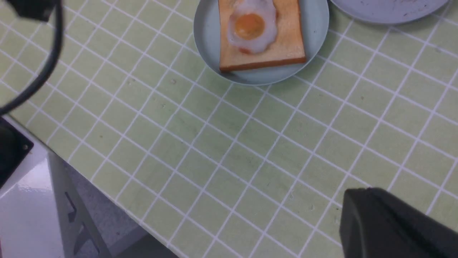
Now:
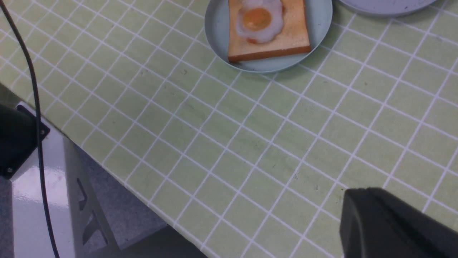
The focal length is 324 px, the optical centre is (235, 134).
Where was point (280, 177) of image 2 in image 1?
[275, 195]
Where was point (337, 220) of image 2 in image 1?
[333, 239]
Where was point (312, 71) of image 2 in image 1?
[307, 83]
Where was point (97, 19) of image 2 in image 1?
[77, 20]
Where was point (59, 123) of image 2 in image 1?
[43, 136]
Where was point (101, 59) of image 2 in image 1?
[83, 66]
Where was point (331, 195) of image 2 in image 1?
[326, 215]
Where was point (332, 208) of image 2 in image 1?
[327, 228]
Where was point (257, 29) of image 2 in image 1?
[250, 38]
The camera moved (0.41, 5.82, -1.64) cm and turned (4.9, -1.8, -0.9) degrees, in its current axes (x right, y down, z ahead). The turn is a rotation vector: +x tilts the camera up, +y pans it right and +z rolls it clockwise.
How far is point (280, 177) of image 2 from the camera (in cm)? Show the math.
In image 1: (275, 195)
Lens distortion: small
Without the rotation = (275, 195) rotated by (-4.9, 1.8, 0.9) degrees = (285, 225)
Parallax in y = 225 - 177 = 48 px
Pixels from centre = 225 - 134 = 91 px
Depth = (focal length * move down - pixels from centre * move ahead) / parallax = (324 * 5.82 - 91 * (-1.64)) / 48 = (1885.68 - (-149.24)) / 48 = 2034.92 / 48 = 42.4 cm
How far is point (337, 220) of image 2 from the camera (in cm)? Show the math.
In image 1: (333, 239)
Lens distortion: small
Without the rotation = (333, 239) rotated by (-4.9, 1.8, 0.9) degrees = (346, 274)
Parallax in y = 274 - 220 = 54 px
Pixels from centre = 274 - 134 = 140 px
Depth = (focal length * move down - pixels from centre * move ahead) / parallax = (324 * 5.82 - 140 * (-1.64)) / 54 = (1885.68 - (-229.6)) / 54 = 2115.28 / 54 = 39.2 cm
